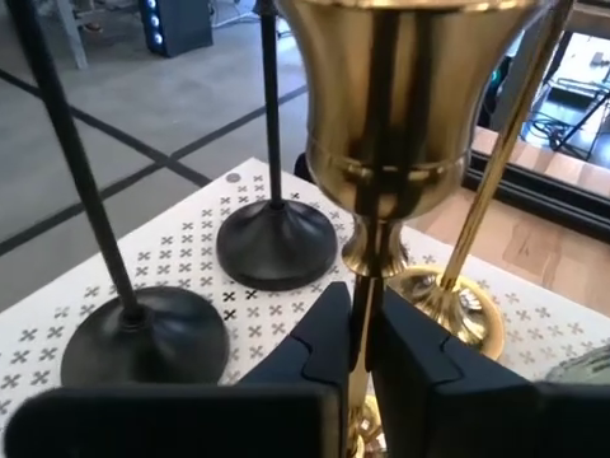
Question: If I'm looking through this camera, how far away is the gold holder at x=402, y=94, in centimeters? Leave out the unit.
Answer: 5.8

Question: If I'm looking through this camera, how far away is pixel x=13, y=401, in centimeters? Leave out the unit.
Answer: 17.4

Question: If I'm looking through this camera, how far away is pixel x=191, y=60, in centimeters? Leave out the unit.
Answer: 335.9

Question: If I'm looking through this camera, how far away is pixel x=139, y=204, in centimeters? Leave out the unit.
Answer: 197.5

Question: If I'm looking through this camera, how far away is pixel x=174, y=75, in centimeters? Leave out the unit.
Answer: 313.6

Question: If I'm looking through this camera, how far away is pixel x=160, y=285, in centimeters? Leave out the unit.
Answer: 22.2

